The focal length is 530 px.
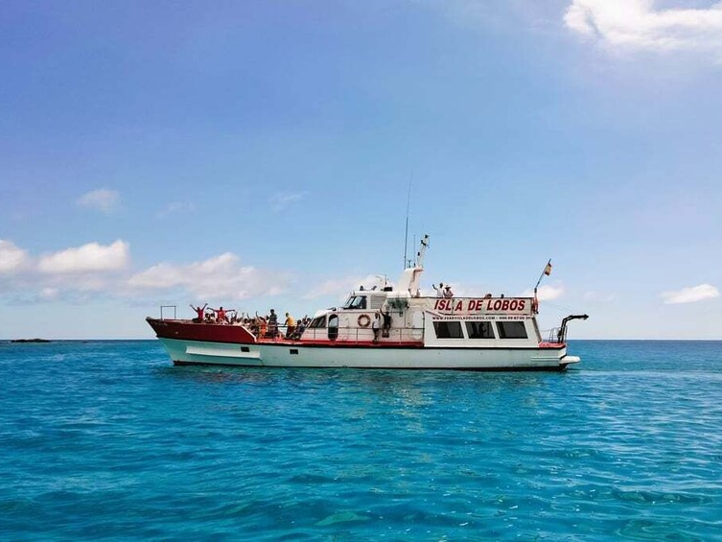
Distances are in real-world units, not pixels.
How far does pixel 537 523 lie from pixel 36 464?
32.2 ft

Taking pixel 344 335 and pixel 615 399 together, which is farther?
pixel 344 335

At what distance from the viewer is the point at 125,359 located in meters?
53.9

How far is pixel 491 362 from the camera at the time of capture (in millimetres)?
28737

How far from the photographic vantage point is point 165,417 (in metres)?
15.9

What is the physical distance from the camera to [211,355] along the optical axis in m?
29.4

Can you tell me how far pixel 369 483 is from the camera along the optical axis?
29.9 feet

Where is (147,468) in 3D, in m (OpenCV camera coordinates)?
(-4.16, 3.86, 10.28)

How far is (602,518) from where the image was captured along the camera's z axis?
7.61m

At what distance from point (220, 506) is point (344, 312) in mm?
21577

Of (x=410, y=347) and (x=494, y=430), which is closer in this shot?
(x=494, y=430)

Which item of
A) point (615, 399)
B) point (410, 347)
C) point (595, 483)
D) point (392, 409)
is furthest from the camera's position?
point (410, 347)

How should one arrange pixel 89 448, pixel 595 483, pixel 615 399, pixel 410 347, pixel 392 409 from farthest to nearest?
pixel 410 347 > pixel 615 399 > pixel 392 409 > pixel 89 448 > pixel 595 483

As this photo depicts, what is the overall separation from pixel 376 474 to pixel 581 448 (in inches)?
208

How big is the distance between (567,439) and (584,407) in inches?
254

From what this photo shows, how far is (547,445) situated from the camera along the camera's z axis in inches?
483

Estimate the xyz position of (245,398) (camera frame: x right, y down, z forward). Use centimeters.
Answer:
(-430, 479, 1973)

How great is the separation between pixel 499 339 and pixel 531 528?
22.3 metres

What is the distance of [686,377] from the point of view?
3574 centimetres

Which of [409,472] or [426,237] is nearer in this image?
[409,472]

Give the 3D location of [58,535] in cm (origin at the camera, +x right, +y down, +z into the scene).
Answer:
(-410, 360, 718)

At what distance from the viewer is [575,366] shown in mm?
41073

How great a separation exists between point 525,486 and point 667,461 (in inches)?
156
